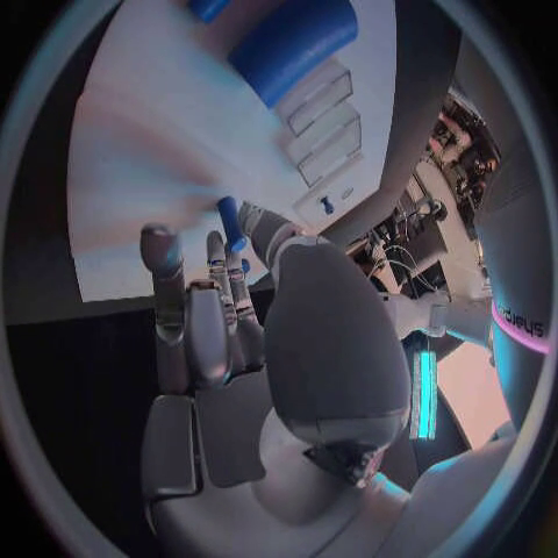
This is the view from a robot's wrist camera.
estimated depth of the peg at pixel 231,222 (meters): 0.120
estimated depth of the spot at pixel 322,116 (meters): 0.091
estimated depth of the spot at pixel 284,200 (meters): 0.184
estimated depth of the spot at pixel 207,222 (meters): 0.149
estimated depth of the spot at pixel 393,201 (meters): 0.421
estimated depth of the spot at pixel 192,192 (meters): 0.110
